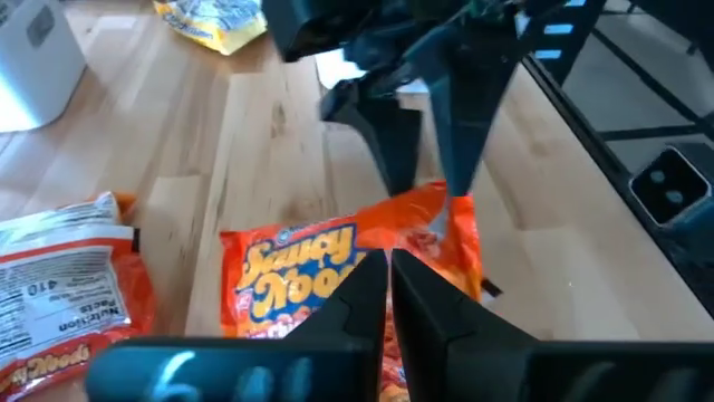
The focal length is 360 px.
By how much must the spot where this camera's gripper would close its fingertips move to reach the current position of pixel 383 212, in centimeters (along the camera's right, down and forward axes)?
(0.3, -1.4, 9.4)

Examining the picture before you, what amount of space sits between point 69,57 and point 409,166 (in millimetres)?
358

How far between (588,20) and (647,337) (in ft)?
1.820

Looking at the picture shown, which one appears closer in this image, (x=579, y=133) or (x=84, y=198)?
(x=84, y=198)

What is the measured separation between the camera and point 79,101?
0.343 m

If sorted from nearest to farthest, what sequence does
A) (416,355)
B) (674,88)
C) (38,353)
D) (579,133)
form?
1. (416,355)
2. (38,353)
3. (579,133)
4. (674,88)

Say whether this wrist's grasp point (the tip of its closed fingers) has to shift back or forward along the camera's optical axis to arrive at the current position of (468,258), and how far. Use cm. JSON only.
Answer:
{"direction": "forward", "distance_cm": 8.0}

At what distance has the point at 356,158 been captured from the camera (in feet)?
0.984

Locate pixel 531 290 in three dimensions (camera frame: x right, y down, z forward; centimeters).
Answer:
(10.8, 5.5, 22.6)

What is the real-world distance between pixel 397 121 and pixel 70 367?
9.07 inches

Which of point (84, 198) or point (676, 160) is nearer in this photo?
point (676, 160)

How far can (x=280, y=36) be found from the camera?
0.191 metres

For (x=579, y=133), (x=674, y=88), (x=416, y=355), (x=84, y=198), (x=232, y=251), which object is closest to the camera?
(x=416, y=355)

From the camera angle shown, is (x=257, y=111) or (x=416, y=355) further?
(x=257, y=111)

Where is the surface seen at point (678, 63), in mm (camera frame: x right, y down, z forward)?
(1879, -828, 2104)

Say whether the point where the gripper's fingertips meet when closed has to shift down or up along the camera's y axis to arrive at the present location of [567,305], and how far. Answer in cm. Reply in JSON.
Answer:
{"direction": "down", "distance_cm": 4.3}

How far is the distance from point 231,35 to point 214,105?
0.298 feet

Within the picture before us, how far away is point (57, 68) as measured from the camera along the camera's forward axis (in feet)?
1.073

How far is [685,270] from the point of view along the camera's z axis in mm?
236

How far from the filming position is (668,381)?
0.120 feet

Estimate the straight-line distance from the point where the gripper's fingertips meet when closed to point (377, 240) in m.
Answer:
0.081

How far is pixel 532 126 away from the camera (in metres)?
0.329

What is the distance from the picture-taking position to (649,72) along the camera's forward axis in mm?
2047

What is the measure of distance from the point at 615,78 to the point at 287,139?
2.345 metres

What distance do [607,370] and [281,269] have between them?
0.584 ft

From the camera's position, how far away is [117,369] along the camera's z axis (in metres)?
0.035

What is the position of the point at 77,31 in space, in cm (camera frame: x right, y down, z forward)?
(-33.7, -20.6, 42.7)
